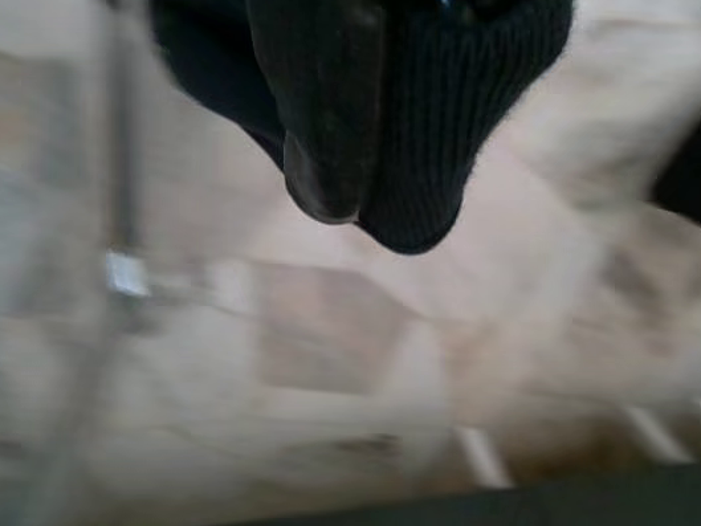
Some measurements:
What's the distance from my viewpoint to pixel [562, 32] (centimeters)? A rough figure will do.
I'd say 8 centimeters.

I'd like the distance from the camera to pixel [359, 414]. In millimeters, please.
Roughly 973 millimeters.

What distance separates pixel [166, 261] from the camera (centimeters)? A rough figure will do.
Pixel [166, 261] sits about 76 centimeters away.

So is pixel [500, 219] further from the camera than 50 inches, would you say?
No

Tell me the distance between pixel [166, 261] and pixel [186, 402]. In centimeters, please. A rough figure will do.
25 centimeters or so.

